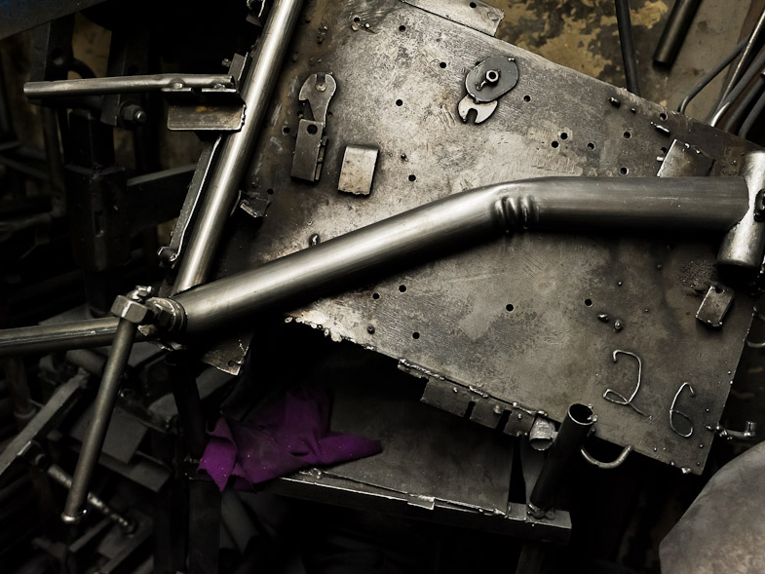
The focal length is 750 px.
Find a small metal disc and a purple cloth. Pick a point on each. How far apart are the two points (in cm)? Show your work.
Small metal disc: at (492, 72), depth ≈ 72.6 cm
Purple cloth: at (281, 442), depth ≈ 75.5 cm
Difference across the image ≈ 42.3 cm
Depth difference = 75.5 − 72.6 = 2.9 cm
Straight-line distance = √(difference across the image² + depth difference²) = √(42.3² + 2.9²) = 42.4 cm
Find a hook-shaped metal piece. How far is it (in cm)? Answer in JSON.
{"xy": [636, 387], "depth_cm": 73.1}
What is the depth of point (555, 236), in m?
0.73
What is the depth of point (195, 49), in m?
0.95
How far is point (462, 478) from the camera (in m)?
0.77
